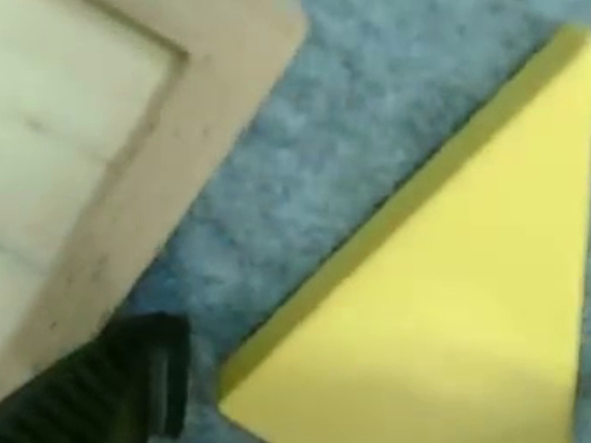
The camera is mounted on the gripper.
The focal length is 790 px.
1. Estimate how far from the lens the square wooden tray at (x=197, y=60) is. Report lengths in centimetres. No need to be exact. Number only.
9
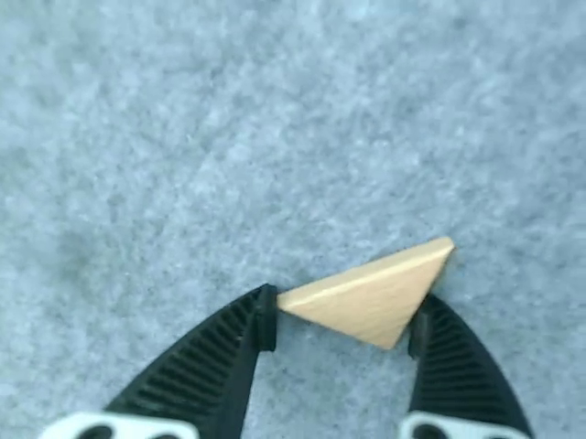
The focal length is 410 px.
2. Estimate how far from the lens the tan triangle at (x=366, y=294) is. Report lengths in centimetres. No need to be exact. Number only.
11
